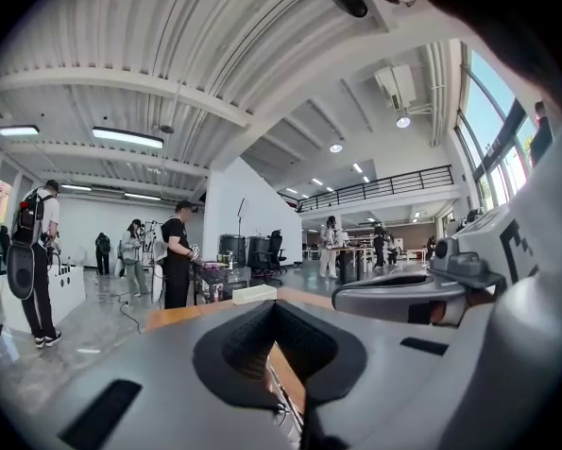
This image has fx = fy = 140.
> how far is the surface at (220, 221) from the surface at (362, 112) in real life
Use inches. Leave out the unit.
284.8
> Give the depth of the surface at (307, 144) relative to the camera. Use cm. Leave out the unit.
744.6
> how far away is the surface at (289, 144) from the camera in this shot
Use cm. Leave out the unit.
746.9
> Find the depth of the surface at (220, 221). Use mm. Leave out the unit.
3247
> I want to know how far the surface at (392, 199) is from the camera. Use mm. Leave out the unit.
5434
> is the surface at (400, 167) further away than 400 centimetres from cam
Yep
